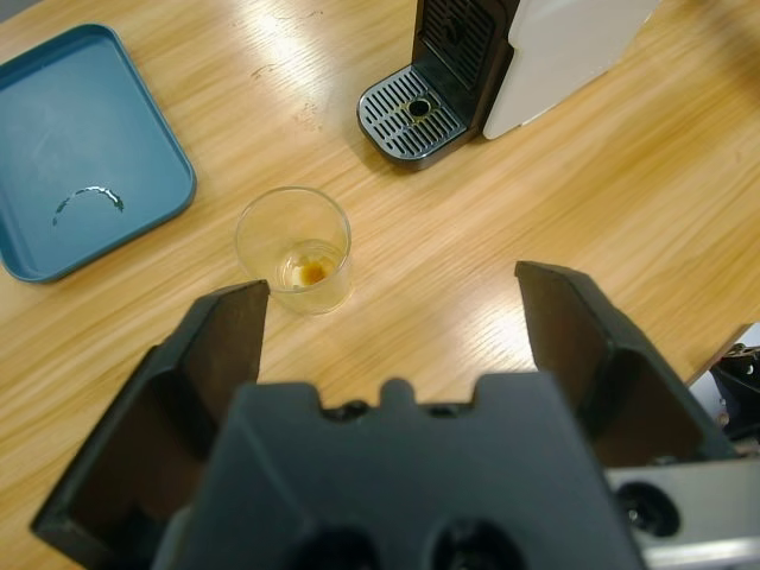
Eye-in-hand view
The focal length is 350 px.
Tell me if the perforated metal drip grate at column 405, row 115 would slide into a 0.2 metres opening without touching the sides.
Yes
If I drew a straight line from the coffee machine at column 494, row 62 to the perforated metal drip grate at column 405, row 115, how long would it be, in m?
0.09 metres
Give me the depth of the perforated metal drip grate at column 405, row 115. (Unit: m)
0.31 metres
